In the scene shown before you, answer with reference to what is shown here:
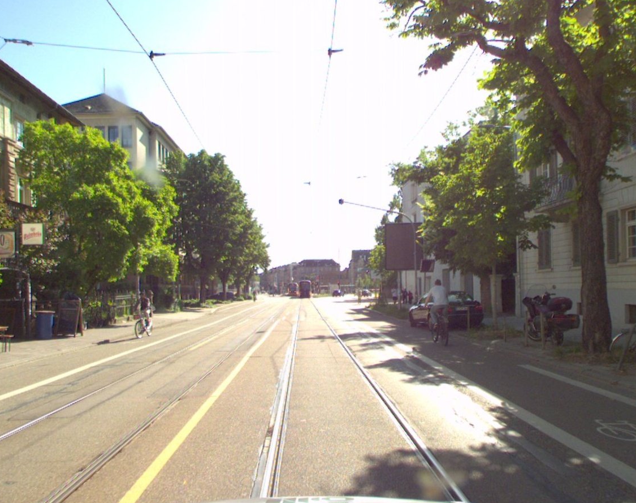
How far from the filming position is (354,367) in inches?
414

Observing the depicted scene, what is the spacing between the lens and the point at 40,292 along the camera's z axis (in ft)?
68.1

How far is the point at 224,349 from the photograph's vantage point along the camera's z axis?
14416mm

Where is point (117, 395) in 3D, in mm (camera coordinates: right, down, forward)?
(-3057, 2152, 8037)

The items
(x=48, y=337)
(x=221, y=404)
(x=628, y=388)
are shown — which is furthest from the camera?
(x=48, y=337)

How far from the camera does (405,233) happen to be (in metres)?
36.5

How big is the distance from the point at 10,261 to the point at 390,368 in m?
14.4

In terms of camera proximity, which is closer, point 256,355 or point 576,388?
point 576,388

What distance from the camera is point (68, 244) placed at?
77.3 feet

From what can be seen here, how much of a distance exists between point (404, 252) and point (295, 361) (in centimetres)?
2566

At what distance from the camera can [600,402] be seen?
23.3 feet

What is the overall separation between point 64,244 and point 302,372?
17.7m

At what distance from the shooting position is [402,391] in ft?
26.0

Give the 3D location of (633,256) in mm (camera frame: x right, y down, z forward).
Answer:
(9734, 199, 17403)

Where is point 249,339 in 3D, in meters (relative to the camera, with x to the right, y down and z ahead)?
(-2.21, 2.76, 16.98)

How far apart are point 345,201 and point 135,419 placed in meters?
24.3

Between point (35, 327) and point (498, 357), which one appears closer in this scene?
point (498, 357)

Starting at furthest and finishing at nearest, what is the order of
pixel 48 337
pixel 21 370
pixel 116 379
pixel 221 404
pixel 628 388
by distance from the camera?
1. pixel 48 337
2. pixel 21 370
3. pixel 116 379
4. pixel 628 388
5. pixel 221 404

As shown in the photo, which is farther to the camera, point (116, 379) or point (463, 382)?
point (116, 379)

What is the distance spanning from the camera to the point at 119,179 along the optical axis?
91.1ft

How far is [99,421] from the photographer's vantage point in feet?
20.7

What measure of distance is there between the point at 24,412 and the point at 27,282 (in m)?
14.8

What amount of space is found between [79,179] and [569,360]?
23.1 metres
